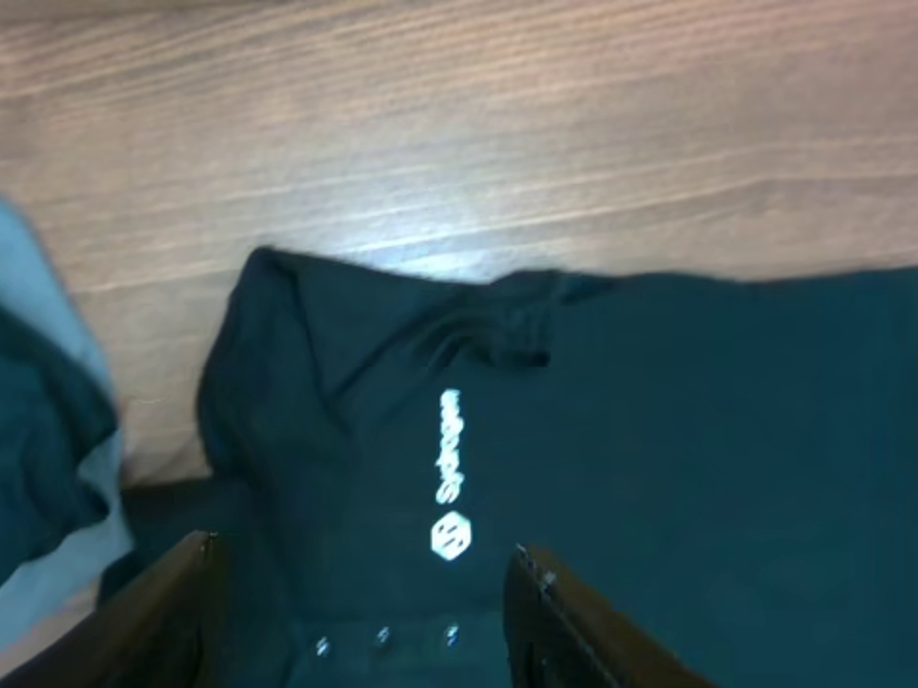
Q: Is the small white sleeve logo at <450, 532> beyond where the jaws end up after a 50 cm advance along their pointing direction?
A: no
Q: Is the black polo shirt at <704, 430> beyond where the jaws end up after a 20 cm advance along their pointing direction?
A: yes
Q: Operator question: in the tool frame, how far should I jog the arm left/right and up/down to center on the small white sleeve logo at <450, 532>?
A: right: 4.8 cm, down: 18.7 cm
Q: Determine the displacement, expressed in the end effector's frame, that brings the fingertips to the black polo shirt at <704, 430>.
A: right: 21.1 cm, down: 14.6 cm, forward: 25.5 cm
